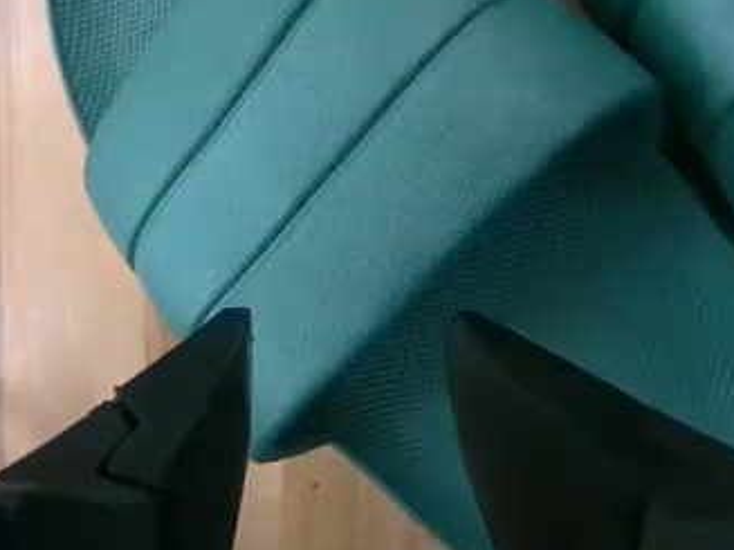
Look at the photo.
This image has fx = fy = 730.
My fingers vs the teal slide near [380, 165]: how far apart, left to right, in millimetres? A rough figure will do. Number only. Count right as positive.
7

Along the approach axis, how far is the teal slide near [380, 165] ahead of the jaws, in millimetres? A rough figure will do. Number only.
30

